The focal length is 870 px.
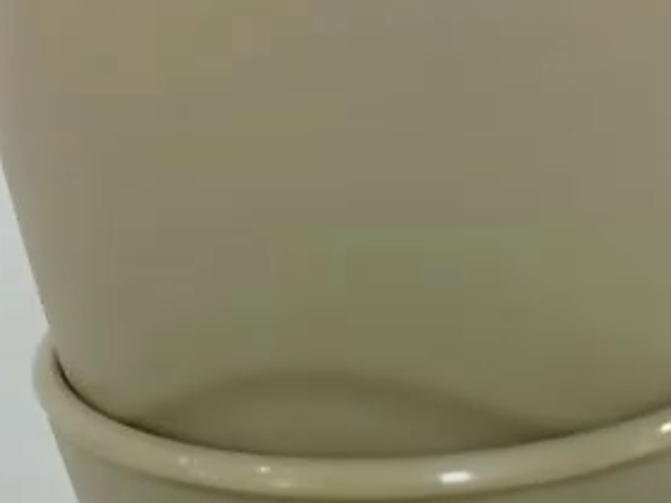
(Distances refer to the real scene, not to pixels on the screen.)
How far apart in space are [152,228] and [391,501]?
0.03m

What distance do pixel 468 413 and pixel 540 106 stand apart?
22 mm

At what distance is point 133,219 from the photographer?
0.06m

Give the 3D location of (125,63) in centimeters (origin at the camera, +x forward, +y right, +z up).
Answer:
(5.7, -1.4, 1.3)

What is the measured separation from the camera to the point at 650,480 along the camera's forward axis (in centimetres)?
6.1

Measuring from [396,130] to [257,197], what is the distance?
1.0 cm

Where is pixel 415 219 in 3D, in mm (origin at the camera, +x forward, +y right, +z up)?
(56, 5, 2)

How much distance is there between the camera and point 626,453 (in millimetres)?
60

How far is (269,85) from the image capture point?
5.4 cm

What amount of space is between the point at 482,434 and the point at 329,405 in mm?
11

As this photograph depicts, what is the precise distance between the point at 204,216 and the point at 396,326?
0.049 ft

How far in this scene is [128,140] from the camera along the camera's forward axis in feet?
0.19

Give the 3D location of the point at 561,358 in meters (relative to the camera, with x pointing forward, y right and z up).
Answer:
(0.059, 0.016, -0.007)

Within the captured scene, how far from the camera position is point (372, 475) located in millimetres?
59

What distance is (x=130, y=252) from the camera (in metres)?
0.06

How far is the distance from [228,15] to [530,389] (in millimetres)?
32

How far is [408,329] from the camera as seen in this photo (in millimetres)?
58

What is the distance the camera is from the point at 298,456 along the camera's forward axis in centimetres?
6.2
